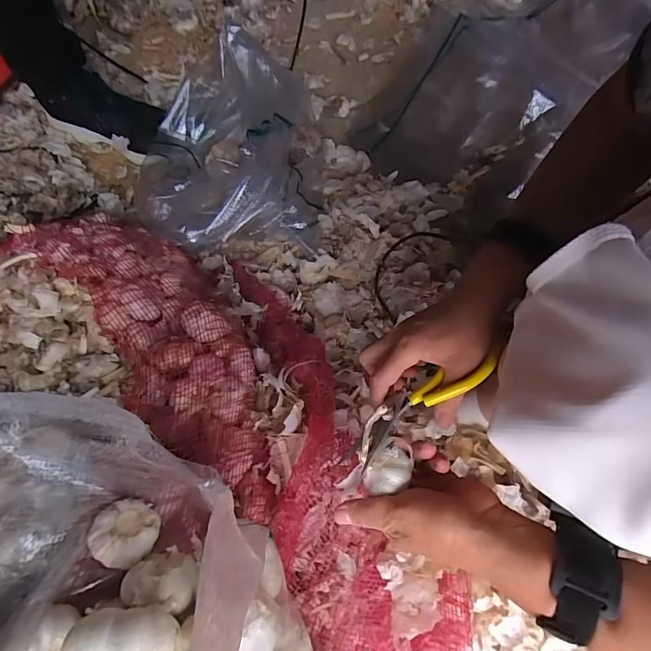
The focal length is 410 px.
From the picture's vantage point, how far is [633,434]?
153mm

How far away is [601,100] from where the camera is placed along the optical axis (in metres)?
0.344

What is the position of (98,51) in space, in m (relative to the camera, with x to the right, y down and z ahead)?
(-0.454, -0.549, 0.825)

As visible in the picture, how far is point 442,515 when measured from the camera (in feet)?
0.956

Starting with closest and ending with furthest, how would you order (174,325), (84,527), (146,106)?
(84,527) < (174,325) < (146,106)

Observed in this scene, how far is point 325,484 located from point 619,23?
3.354 feet

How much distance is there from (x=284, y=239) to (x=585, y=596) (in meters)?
0.570

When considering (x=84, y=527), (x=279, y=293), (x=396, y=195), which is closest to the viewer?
(x=84, y=527)

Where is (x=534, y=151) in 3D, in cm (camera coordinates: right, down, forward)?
(33.8, -28.1, 66.5)

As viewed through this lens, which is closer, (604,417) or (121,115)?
(604,417)

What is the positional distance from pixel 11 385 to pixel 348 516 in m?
0.438

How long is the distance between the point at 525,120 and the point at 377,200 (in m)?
0.271

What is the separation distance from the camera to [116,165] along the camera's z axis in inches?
30.33

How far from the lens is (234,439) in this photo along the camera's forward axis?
0.439 metres

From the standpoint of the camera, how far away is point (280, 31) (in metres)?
0.869

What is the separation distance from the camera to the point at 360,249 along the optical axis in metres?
0.652

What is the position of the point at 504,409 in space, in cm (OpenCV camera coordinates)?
(8.6, 4.0, 19.7)

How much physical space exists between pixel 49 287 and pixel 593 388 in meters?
0.574

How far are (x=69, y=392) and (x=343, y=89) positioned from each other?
2.366 feet

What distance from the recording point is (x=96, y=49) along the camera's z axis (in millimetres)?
823

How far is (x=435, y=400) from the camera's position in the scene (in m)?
0.360

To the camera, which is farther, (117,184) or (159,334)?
(117,184)

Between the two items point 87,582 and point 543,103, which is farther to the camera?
point 543,103
